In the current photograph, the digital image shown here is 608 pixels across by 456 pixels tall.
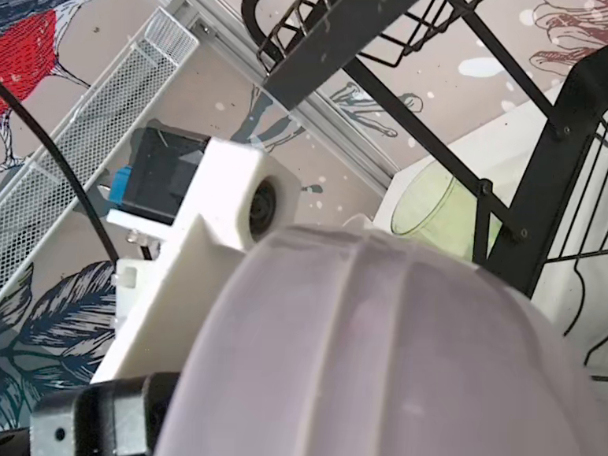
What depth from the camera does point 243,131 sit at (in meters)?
0.83

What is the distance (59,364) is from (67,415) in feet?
1.94

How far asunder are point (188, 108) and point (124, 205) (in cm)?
63.5

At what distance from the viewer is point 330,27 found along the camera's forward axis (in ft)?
0.75

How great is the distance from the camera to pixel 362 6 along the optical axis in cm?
20.9

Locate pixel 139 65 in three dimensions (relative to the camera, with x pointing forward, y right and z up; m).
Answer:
(0.747, -0.184, 0.176)

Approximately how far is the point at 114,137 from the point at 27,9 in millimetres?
174

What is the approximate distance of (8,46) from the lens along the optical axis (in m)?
0.74

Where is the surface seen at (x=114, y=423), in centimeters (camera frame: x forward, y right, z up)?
(14.3, -4.5, -4.7)

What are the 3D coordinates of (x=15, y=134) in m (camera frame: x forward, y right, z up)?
(0.724, -0.311, 0.090)

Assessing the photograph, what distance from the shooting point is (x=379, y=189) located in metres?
0.91

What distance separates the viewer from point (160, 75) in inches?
29.65

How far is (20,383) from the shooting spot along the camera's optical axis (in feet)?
2.18

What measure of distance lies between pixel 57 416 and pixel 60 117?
66.1 centimetres

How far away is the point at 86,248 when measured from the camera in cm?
72.2

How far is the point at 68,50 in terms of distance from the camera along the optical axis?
2.523 ft

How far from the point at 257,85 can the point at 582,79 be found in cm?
53.5
